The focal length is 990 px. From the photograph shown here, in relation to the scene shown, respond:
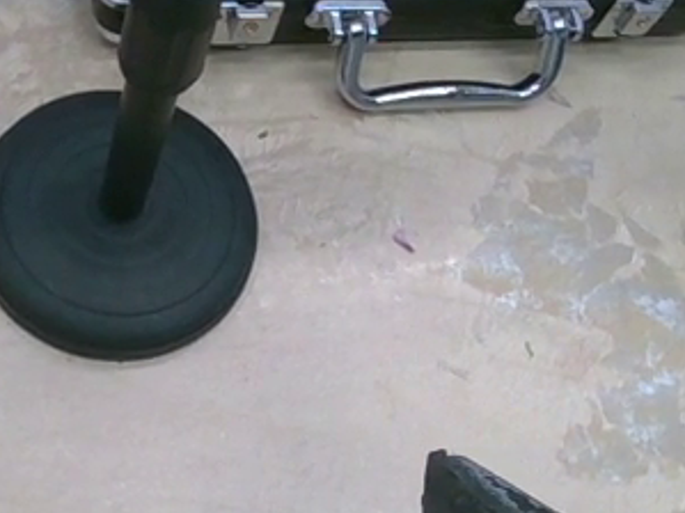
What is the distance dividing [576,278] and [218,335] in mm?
158

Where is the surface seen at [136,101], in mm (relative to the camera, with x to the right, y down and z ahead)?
(-61, -46, 287)

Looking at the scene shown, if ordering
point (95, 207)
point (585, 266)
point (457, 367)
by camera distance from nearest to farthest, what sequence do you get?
point (95, 207) → point (457, 367) → point (585, 266)

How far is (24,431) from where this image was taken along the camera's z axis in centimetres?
33.2

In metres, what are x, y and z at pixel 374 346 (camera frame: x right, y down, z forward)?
(0.011, 0.036, 0.390)

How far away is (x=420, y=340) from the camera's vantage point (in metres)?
0.397

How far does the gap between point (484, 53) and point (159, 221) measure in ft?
0.609

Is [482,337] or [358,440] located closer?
[358,440]

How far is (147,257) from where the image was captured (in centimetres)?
35.7

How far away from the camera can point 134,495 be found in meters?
0.335

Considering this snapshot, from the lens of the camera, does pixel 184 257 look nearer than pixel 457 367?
Yes

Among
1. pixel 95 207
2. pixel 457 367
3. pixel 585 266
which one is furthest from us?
pixel 585 266

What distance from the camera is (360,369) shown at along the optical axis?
384 mm

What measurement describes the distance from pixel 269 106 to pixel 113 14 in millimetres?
77

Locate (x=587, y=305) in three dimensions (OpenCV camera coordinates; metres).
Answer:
(0.100, 0.021, 0.429)

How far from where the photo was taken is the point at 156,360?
358mm

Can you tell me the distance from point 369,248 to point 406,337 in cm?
4.0

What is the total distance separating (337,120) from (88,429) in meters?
0.173

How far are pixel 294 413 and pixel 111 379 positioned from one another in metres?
0.069

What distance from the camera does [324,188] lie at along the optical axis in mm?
412

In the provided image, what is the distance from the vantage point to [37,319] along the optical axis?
33.8cm

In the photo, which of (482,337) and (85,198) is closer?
(85,198)

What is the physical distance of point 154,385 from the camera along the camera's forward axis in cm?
35.4
